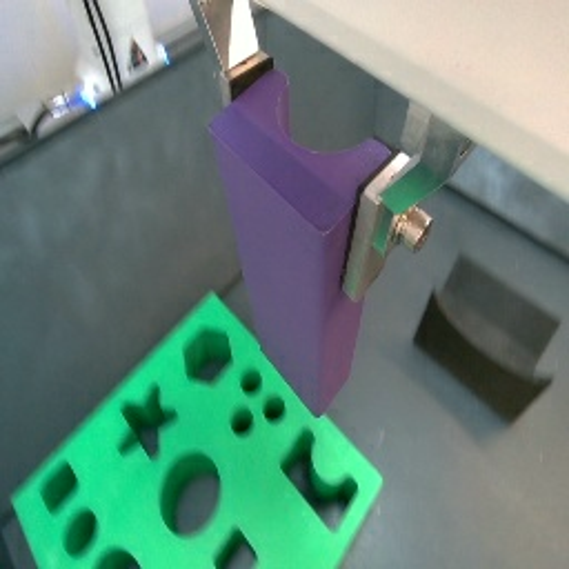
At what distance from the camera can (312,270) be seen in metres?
0.126

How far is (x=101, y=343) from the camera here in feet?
1.246

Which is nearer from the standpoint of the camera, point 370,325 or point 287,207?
point 287,207

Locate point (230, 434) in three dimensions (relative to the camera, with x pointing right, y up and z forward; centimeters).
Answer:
(-4.4, -10.3, 32.2)

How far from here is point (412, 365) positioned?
15.99 inches

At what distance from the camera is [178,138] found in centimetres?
42.3

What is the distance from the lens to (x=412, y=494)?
13.37 inches

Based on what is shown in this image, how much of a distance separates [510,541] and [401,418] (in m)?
0.121

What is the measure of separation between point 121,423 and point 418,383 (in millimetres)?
317

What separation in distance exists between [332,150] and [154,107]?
0.893 ft

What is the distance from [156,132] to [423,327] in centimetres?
35.4

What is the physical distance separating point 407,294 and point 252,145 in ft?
1.237

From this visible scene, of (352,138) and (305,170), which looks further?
(352,138)

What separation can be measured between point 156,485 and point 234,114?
0.859 feet

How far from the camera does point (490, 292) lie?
16.58 inches

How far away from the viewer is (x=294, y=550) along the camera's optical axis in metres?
0.276

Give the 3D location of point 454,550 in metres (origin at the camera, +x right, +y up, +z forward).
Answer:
(0.162, -0.182, 0.317)

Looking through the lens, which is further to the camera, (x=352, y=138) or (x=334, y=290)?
(x=352, y=138)

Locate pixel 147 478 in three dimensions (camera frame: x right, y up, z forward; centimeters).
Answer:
(-11.5, -12.7, 30.5)

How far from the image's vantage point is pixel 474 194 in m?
0.524

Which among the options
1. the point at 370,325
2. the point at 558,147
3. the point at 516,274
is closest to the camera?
the point at 558,147

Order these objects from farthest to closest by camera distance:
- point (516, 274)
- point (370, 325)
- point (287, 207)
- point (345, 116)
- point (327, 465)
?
point (345, 116) > point (516, 274) > point (370, 325) > point (327, 465) > point (287, 207)

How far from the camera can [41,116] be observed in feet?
1.949
